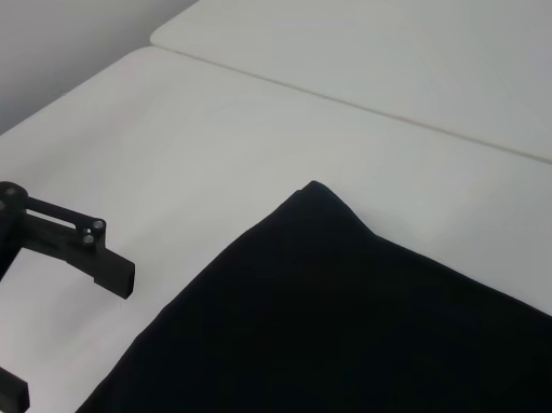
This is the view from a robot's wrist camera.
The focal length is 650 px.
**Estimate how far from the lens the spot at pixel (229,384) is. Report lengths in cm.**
It's about 34.9 centimetres away.

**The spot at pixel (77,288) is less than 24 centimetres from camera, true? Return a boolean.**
False

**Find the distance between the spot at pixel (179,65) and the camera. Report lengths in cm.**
Its depth is about 71.2 centimetres.

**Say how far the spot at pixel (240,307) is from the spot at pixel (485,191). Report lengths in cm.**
The distance is about 17.1 centimetres.

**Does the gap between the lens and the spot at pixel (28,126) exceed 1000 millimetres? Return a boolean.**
False

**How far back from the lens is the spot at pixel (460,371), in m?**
0.320 metres.

